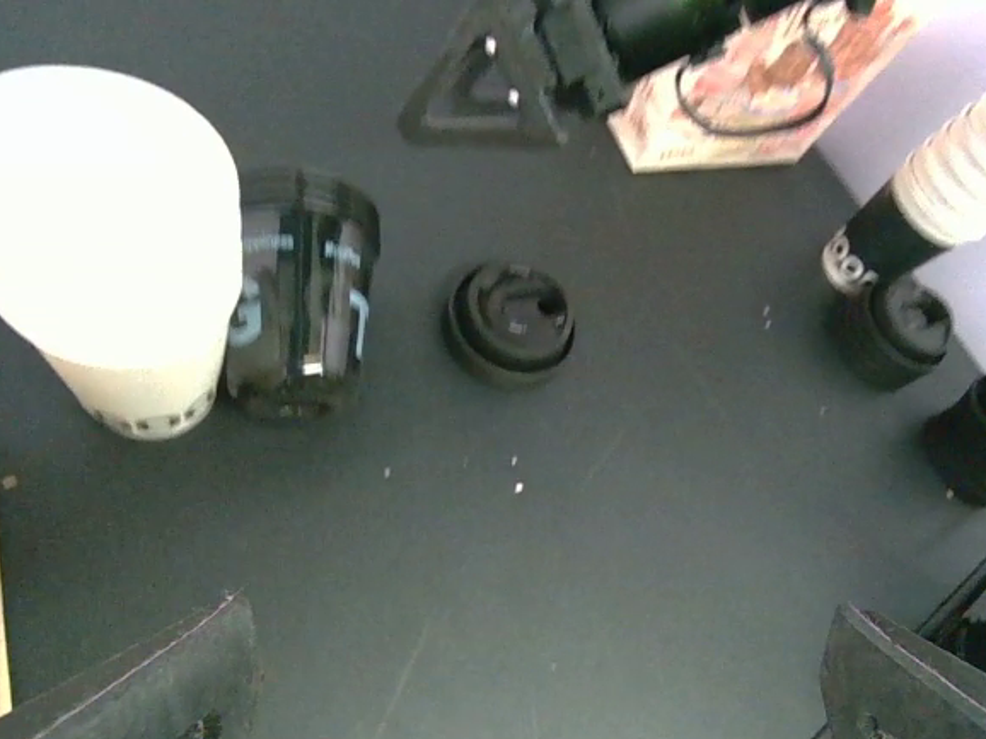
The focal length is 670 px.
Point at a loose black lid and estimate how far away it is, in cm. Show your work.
Position in the image: (512, 323)
Edge pixels: (442, 323), (574, 323)
Span in pixels = 574 - 442 = 132 px
True span: about 8.3 cm
Distance = focal length * true span / span in pixels = 670 * 8.3 / 132 = 42.1 cm
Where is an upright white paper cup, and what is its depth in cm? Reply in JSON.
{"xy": [111, 239], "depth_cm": 21.0}
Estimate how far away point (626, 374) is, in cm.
47.5
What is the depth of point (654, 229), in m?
0.548
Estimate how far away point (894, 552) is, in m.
0.503
